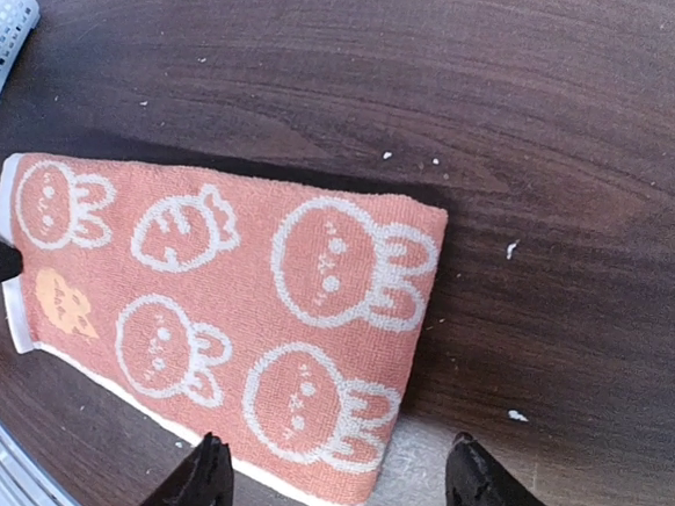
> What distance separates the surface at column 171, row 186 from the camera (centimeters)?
17 centimeters
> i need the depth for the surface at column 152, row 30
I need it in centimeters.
23 centimeters
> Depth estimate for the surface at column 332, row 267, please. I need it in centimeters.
15 centimeters
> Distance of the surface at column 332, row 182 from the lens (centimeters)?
17 centimeters
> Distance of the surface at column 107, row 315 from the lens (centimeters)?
18 centimeters
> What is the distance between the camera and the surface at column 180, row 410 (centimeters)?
16 centimeters
